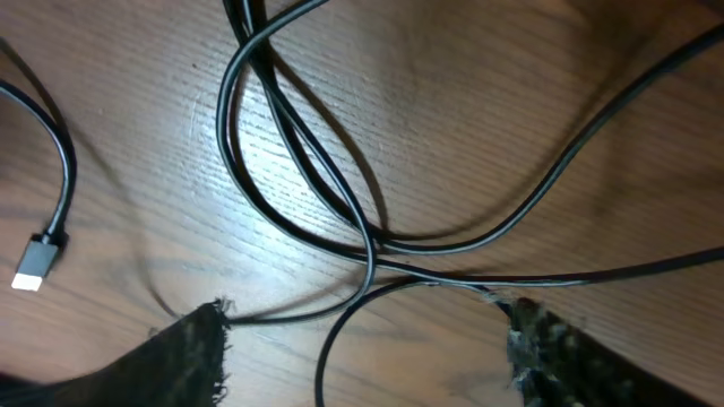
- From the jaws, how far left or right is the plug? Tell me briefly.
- 7.3 inches left to line up with the plug.
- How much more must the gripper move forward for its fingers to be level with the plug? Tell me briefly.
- Still 4.3 inches.
